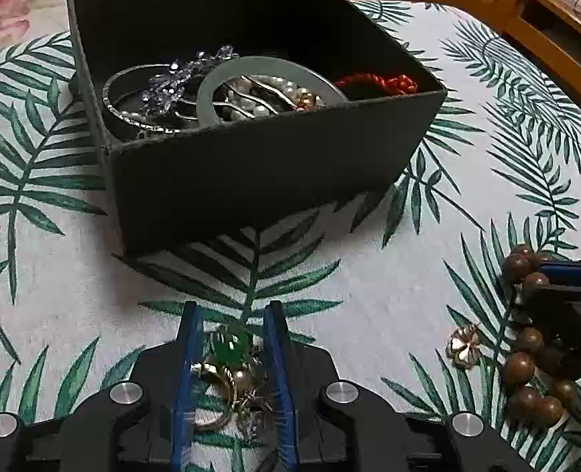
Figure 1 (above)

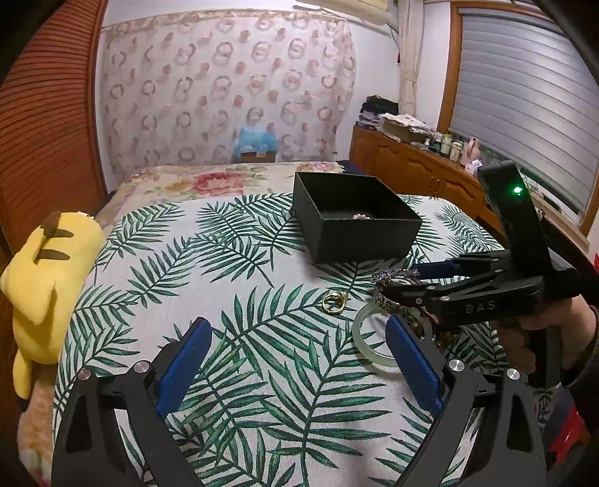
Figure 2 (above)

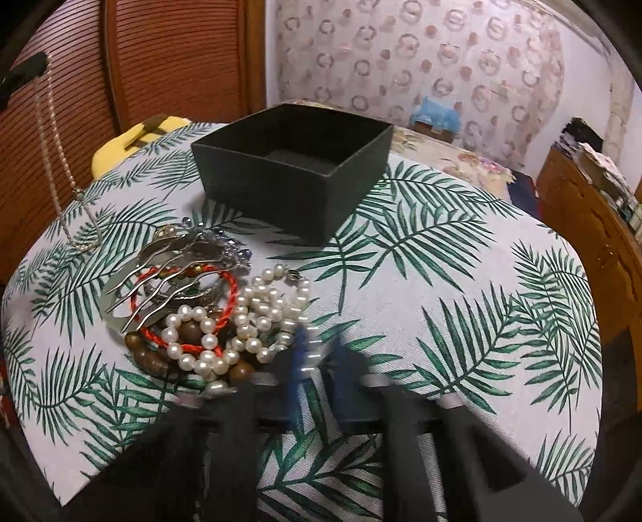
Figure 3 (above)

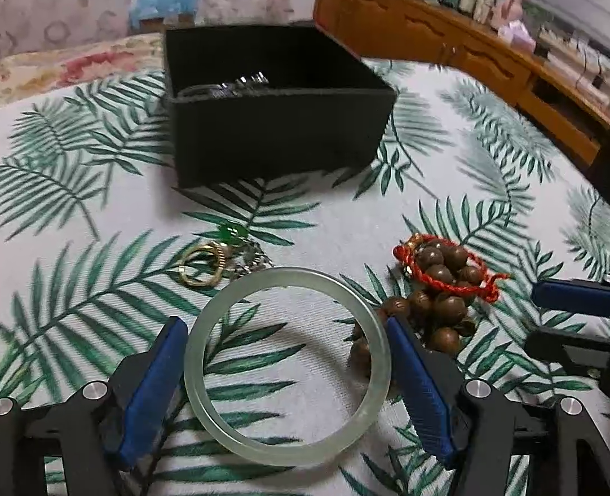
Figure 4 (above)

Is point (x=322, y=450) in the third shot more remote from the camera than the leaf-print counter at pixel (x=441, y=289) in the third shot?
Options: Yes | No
No
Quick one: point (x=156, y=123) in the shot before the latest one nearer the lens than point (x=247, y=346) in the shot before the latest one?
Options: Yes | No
No
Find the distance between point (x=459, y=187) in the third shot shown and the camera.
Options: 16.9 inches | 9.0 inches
9.0 inches
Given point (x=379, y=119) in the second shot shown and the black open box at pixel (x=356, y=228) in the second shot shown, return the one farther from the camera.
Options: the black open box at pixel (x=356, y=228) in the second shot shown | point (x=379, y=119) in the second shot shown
point (x=379, y=119) in the second shot shown
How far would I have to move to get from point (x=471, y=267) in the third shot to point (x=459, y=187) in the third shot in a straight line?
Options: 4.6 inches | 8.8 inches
4.6 inches
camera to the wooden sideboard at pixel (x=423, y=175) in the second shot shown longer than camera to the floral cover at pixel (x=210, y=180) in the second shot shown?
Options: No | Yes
Yes
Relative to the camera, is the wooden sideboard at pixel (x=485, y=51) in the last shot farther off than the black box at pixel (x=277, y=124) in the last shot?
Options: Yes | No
Yes
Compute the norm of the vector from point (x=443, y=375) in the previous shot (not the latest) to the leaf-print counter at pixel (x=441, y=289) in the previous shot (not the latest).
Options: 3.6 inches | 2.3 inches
2.3 inches
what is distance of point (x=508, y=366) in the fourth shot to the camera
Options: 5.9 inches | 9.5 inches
5.9 inches
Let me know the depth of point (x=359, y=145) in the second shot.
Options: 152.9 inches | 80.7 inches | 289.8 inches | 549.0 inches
80.7 inches
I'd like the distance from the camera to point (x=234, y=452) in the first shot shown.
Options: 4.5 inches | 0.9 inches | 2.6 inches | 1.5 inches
4.5 inches
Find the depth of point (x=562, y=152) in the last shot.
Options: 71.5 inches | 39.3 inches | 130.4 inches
39.3 inches
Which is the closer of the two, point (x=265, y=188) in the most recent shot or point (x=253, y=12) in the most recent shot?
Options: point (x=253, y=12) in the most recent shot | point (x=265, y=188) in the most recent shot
point (x=265, y=188) in the most recent shot
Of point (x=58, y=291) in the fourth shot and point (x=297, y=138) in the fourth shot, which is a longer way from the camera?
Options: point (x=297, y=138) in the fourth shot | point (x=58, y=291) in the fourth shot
point (x=297, y=138) in the fourth shot
